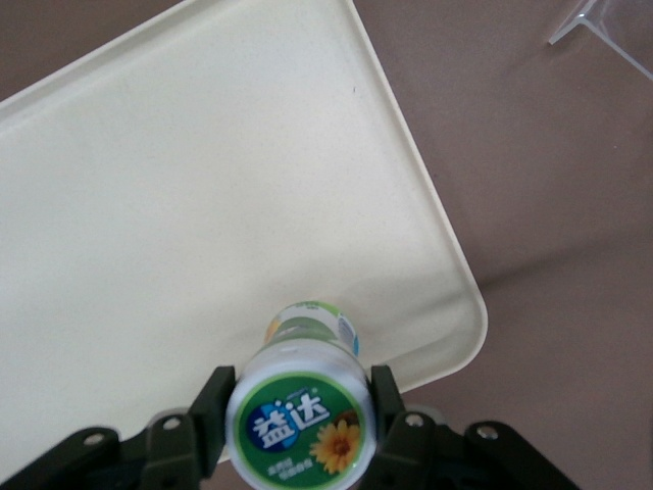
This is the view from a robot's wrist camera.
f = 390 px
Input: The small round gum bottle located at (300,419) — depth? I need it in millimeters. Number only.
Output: 132
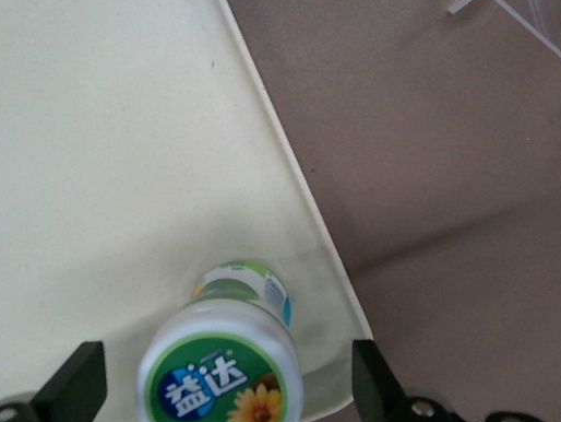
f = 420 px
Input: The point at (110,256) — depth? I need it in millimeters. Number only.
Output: 212
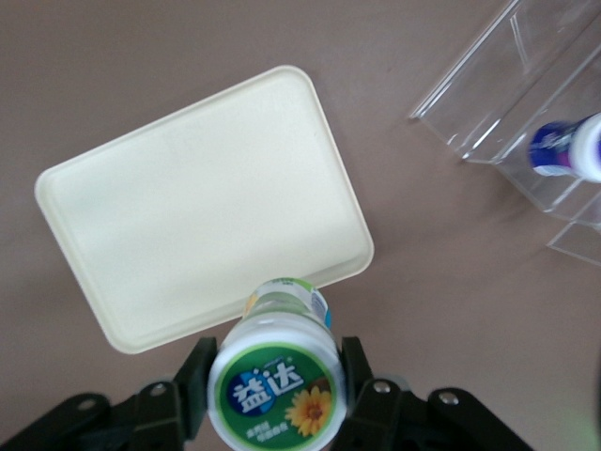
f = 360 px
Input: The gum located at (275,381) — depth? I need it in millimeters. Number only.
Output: 132
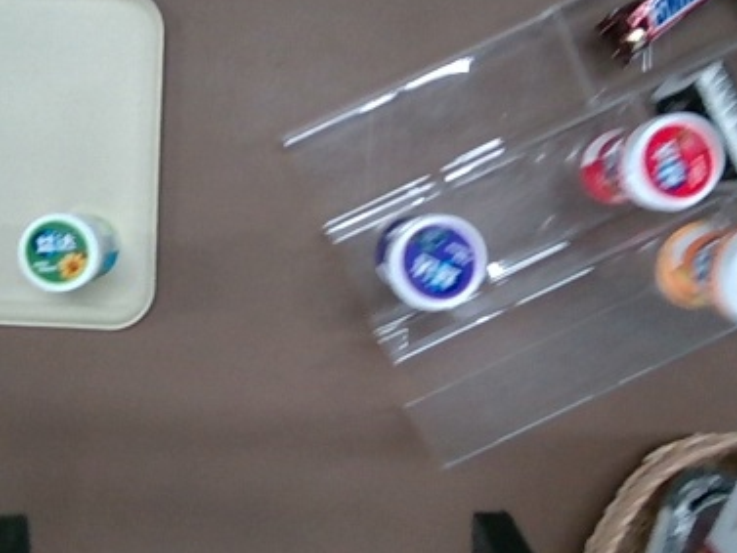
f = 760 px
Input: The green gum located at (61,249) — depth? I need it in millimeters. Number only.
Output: 503
